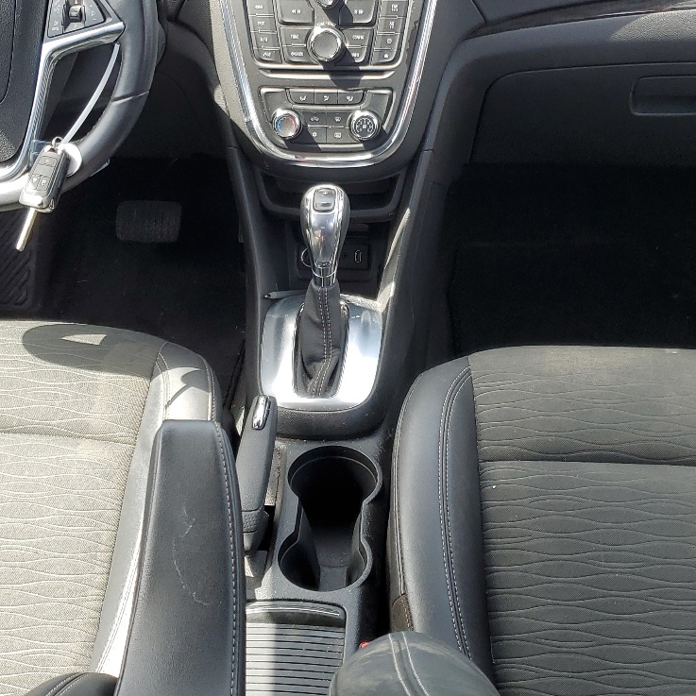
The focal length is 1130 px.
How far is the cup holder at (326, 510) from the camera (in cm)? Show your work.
Edge pixels: (337, 447), (317, 589)
Actual size: about 13.4 cm
Size in the image = sqrt((337 - 317)^2 + (589 - 447)^2) = 143 px
Distance = focal length * actual size / size in the image = 1130 * 13.4 / 143 = 105.9 cm
